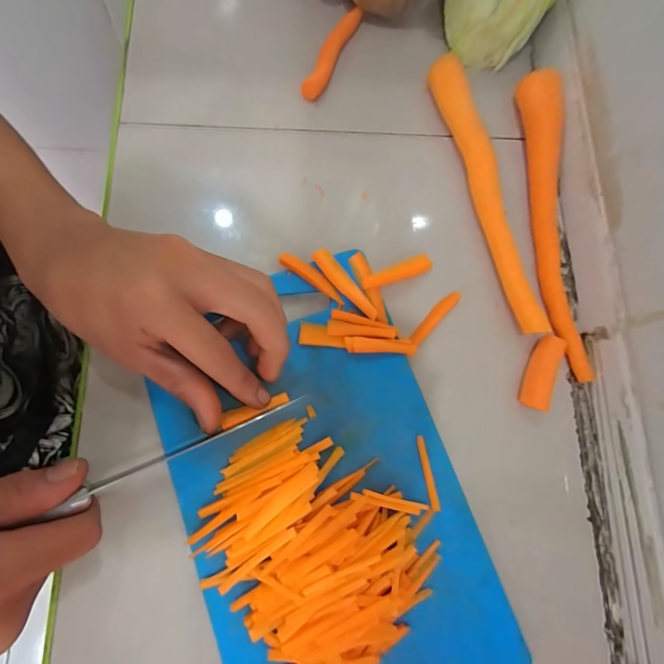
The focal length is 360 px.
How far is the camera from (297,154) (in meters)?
0.26

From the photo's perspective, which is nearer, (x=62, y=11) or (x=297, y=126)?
(x=297, y=126)

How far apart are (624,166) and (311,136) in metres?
0.19

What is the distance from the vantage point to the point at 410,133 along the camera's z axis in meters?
0.27

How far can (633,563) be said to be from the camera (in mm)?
211

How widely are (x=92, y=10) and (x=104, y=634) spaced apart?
58.0 centimetres

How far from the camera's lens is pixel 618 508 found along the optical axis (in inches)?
8.69

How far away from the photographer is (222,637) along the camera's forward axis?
0.17 m

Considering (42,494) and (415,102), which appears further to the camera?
(415,102)

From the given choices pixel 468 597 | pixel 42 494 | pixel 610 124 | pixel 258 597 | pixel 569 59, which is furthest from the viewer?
pixel 569 59

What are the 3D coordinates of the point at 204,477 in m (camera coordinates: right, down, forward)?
(-0.071, 0.079, 0.190)

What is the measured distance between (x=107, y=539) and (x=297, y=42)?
348 mm

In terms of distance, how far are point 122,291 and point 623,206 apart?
27.1 centimetres

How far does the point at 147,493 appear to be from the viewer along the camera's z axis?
19.6 centimetres

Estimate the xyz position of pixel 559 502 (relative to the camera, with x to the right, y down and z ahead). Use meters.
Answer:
(0.130, 0.100, 0.227)

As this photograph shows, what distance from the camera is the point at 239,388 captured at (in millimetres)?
185

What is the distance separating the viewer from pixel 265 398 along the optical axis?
0.20m

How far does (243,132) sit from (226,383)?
18.0 cm

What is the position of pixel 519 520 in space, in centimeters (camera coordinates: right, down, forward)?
(10.6, 11.0, 22.3)

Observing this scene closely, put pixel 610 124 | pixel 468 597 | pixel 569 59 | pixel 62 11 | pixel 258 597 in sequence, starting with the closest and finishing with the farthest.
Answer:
1. pixel 258 597
2. pixel 468 597
3. pixel 610 124
4. pixel 569 59
5. pixel 62 11

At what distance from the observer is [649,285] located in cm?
21.3

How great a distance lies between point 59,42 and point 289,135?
1.284 ft

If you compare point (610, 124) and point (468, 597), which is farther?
point (610, 124)
